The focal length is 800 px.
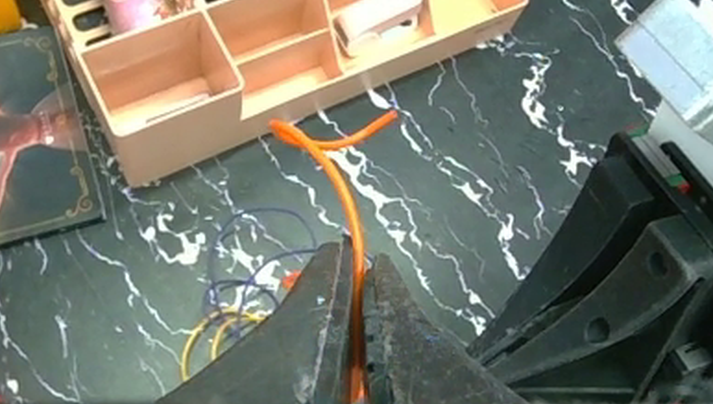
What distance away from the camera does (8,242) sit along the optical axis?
51.7cm

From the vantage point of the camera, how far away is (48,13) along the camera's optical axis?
57.1 centimetres

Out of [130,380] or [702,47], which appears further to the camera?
[130,380]

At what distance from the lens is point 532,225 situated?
1.936ft

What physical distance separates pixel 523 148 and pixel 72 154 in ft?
1.075

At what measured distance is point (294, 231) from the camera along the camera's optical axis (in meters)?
0.559

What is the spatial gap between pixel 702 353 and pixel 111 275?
1.243 ft

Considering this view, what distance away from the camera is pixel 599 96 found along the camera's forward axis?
2.098 ft

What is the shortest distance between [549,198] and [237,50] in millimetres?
254

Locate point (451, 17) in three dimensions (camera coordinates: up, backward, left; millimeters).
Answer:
(148, -634, -76)

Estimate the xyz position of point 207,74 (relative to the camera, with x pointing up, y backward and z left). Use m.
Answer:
(0.090, -0.563, 0.105)

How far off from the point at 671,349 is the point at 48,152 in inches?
16.64

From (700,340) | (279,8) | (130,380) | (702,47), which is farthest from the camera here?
(279,8)

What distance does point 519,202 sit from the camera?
0.595 meters

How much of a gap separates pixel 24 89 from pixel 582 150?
0.412 metres

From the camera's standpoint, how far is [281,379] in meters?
0.084

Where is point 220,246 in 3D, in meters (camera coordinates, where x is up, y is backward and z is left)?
(-0.030, -0.547, 0.092)

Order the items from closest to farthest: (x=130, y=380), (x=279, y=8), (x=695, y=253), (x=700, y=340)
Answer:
(x=695, y=253)
(x=700, y=340)
(x=130, y=380)
(x=279, y=8)

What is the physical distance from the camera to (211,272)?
0.540 m

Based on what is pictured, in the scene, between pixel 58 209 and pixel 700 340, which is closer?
pixel 700 340

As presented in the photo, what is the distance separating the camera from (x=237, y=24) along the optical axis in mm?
536

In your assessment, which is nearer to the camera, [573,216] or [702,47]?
[702,47]

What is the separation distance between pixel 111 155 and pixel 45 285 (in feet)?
0.323
